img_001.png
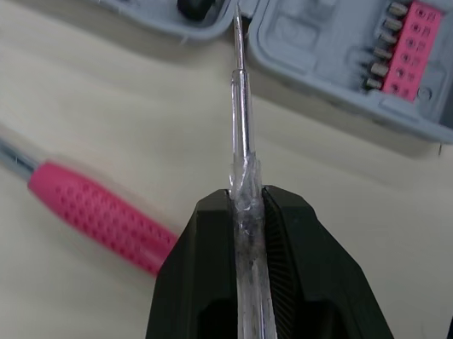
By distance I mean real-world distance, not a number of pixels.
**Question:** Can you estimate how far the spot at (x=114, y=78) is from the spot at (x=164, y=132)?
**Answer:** Approximately 1.3 inches.

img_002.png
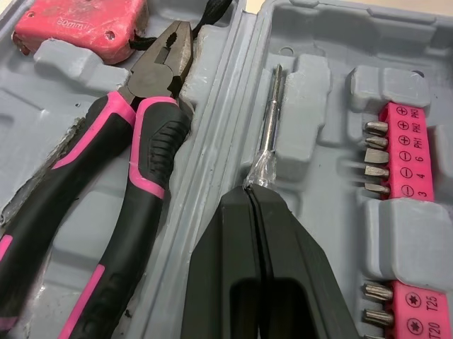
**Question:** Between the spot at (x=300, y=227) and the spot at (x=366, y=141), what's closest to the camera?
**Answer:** The spot at (x=300, y=227).

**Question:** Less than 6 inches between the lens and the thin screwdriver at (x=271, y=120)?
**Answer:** Yes.

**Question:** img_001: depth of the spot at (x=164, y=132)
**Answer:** Approximately 6.2 inches.

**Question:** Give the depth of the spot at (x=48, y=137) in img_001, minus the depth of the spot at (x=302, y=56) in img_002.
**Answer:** 0.9 inches.

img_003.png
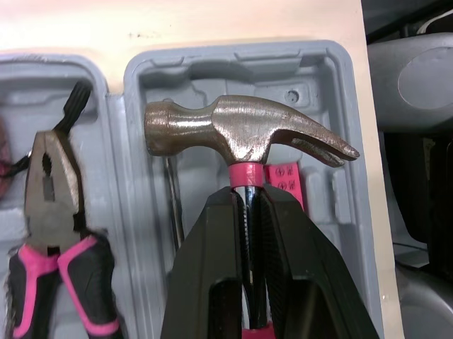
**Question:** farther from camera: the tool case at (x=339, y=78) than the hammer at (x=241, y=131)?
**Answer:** Yes.

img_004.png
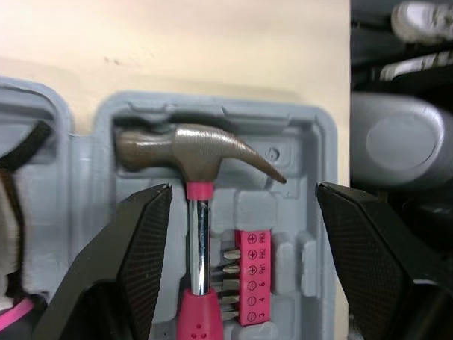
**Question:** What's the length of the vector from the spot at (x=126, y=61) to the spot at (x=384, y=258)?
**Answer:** Approximately 5.1 inches.

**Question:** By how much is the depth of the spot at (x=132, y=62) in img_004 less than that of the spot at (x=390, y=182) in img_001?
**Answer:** 1.0 inches.

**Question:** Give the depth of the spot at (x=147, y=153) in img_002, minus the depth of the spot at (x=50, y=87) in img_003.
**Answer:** -1.5 inches.

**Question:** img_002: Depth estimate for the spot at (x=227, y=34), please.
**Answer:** Approximately 5.4 inches.

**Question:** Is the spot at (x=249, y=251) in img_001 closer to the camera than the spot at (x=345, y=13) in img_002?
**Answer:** Yes.

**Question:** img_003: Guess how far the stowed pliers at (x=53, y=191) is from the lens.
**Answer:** Approximately 5.5 inches.

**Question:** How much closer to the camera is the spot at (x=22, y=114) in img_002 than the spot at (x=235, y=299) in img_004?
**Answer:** 0.9 inches.

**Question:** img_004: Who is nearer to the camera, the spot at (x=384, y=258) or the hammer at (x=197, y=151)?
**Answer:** The spot at (x=384, y=258).

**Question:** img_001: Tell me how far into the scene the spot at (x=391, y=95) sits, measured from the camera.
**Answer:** Approximately 5.8 inches.

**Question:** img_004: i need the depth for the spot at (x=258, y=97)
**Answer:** Approximately 5.9 inches.

